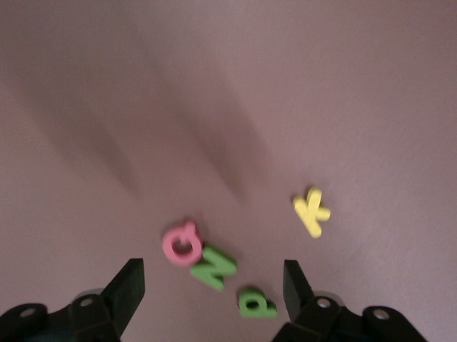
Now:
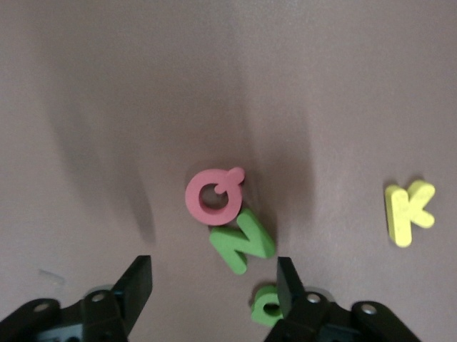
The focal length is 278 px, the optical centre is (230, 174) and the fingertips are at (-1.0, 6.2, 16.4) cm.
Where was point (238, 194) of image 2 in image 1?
[196, 239]
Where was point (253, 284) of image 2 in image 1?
[234, 292]
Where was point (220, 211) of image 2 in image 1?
[190, 254]
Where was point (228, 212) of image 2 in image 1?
[195, 253]
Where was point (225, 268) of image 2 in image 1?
[208, 289]
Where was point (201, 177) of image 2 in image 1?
[168, 237]
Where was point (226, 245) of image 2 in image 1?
[204, 274]
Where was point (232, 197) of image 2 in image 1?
[193, 242]
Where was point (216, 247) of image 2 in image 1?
[197, 277]
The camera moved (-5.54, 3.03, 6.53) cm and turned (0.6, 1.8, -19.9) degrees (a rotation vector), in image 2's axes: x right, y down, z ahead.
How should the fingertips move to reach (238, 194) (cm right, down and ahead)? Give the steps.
In image 1: (196, 239)
Lens distortion: small
Corrected for the turn = (196, 239) rotated by (-0.6, -1.8, 19.9) degrees = (166, 225)
Parallax in x = 166 - 238 = -72 px
Pixels from centre = 166 - 230 = -64 px
Depth = (focal length * move right - pixels from centre * move ahead) / parallax = (278 * (-5.54) - (-64) * 6.53) / (-72) = (-1540.12 - (-417.92)) / (-72) = -1122.2 / (-72) = 15.6 cm
Right of the camera = (x - centre x) * depth / focal length = (238 - 230) * 15.6 / 278 = 0.4 cm
Down from the camera = (y - centre y) * depth / focal length = (194 - 174) * 15.6 / 278 = 1.1 cm
From the fingertips = (right, down, depth) - fingertips = (0.4, 1.1, 15.6) - (-1.0, 6.2, 16.4) = (1.4, -5.1, -0.8) cm
Would closing now pinch that exact spot? no
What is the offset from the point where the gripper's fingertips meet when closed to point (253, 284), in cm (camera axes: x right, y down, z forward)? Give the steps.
In image 1: (234, 292)
Lens distortion: small
Corrected for the turn = (234, 292) rotated by (-0.6, -1.8, 19.9) degrees = (184, 288)
Parallax in x = 184 - 253 = -69 px
Pixels from centre = 184 - 230 = -46 px
Depth = (focal length * move right - pixels from centre * move ahead) / parallax = (278 * (-5.54) - (-46) * 6.53) / (-69) = (-1540.12 - (-300.38)) / (-69) = -1239.74 / (-69) = 18.0 cm
Right of the camera = (x - centre x) * depth / focal length = (253 - 230) * 18.0 / 278 = 1.5 cm
Down from the camera = (y - centre y) * depth / focal length = (284 - 174) * 18.0 / 278 = 7.1 cm
From the fingertips = (right, down, depth) - fingertips = (1.5, 7.1, 18.0) - (-1.0, 6.2, 16.4) = (2.5, 0.9, 1.6) cm
Would closing now pinch that exact spot? maybe
